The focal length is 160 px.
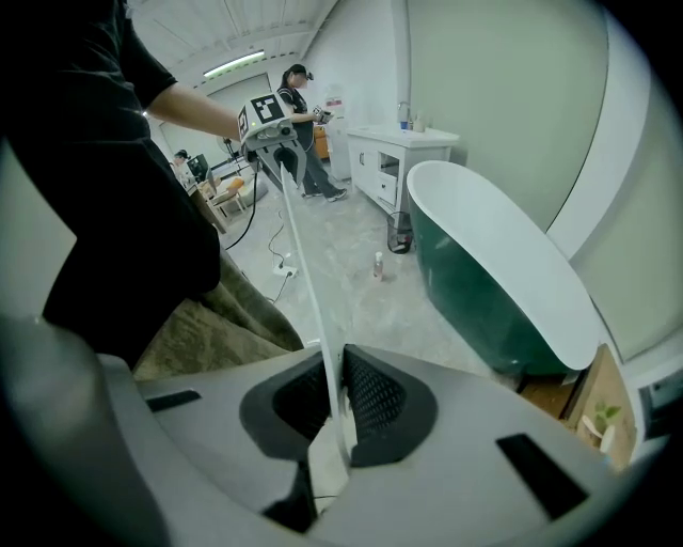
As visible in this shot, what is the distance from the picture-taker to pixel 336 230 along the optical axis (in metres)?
1.546

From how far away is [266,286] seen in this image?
1.241 meters

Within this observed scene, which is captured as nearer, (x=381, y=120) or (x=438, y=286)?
(x=438, y=286)

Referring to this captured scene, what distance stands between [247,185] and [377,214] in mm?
2067

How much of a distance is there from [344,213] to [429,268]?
1.166 metres

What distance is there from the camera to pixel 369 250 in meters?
1.344

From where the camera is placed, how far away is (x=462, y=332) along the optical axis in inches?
32.19

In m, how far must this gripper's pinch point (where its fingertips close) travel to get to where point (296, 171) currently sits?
0.314

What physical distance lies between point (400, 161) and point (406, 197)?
0.267 metres

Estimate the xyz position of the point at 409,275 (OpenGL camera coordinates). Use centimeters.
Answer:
(48.4, -5.6, -115.8)

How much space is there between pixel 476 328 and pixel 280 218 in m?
2.036

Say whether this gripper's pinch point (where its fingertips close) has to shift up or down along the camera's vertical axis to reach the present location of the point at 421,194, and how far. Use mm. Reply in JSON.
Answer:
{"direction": "up", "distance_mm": 434}

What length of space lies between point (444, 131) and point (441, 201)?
725 mm

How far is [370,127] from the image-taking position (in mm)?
1219

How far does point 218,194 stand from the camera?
66.26 inches

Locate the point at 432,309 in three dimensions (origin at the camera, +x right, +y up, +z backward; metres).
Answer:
(0.589, -0.279, -0.983)

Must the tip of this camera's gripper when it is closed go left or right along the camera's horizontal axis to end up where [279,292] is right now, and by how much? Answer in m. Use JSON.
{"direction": "left", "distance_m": 0.504}

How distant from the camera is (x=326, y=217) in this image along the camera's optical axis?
5.554 ft

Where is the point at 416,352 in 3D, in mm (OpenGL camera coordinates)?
(427, -500, -846)

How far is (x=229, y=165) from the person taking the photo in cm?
315.0

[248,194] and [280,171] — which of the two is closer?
[280,171]

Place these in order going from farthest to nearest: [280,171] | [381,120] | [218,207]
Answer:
[218,207], [381,120], [280,171]

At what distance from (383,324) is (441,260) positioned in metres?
0.531

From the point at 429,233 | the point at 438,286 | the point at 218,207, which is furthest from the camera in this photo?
the point at 218,207

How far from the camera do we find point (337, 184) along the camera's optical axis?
6.942 feet

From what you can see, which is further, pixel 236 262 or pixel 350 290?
pixel 236 262

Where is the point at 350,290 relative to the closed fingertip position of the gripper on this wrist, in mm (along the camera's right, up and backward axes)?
(50, -108, -1040)
